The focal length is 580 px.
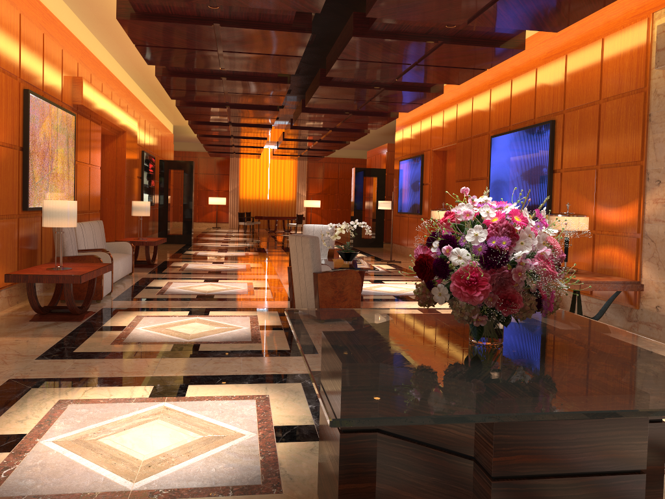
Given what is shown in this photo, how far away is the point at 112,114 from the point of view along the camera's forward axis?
10.9 meters

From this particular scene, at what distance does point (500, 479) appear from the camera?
176cm

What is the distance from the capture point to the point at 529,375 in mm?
1966

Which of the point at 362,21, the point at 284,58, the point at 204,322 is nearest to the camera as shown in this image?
the point at 204,322

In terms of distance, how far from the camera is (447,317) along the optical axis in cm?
296

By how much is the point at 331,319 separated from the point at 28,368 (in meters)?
2.86

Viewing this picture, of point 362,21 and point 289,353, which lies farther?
point 362,21

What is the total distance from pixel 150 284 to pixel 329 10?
4.94 metres

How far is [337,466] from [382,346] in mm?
480

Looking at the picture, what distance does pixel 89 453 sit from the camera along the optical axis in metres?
2.94

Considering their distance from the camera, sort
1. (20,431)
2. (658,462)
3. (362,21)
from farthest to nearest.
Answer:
(362,21) > (20,431) > (658,462)

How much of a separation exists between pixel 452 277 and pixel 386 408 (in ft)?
2.41

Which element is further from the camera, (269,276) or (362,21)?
(269,276)

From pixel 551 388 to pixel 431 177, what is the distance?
38.6ft

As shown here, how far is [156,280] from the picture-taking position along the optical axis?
9355 mm

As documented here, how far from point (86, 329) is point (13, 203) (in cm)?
200

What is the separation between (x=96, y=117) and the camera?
1027cm

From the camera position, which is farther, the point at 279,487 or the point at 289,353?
the point at 289,353

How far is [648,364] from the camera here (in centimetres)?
216

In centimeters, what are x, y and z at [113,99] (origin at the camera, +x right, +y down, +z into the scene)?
(-442, -257, 1160)

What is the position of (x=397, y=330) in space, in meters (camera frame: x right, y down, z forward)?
(0.29, 0.47, 2.62)

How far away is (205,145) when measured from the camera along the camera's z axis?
67.5ft

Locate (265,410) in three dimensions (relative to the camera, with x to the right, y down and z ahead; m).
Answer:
(-0.42, 1.16, 3.62)
